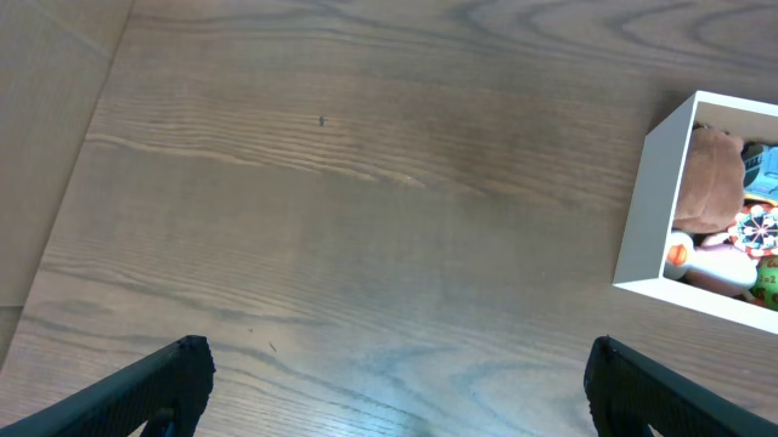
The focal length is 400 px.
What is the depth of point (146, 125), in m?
0.570
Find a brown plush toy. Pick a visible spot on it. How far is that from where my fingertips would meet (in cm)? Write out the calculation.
Where the fingertips would meet: at (387, 358), depth ≈ 9.5 cm
Brown plush toy: at (709, 205), depth ≈ 37.1 cm
Forward = object depth − fingertip depth = 37.1 − 9.5 = 27.6 cm
Right of the fingertips ≈ 30.3 cm
Down from the fingertips ≈ -4.6 cm
Total distance = √(forward² + right² + down²) = √(27.6² + 30.3² + (-4.6)²) = 41.2 cm
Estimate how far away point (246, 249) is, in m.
0.505
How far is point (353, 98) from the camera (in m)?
0.532
